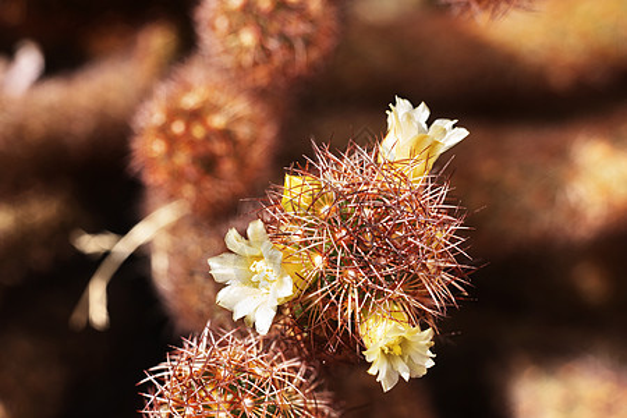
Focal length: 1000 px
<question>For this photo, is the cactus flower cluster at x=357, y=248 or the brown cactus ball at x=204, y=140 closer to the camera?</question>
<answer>the cactus flower cluster</answer>
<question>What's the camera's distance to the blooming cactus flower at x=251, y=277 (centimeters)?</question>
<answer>13.3 centimeters</answer>
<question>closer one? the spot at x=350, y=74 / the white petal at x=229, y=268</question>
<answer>the white petal at x=229, y=268</answer>
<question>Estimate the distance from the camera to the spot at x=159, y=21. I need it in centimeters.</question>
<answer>25.7 centimeters</answer>
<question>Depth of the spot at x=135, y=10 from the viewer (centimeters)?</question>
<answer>25.9 centimeters</answer>
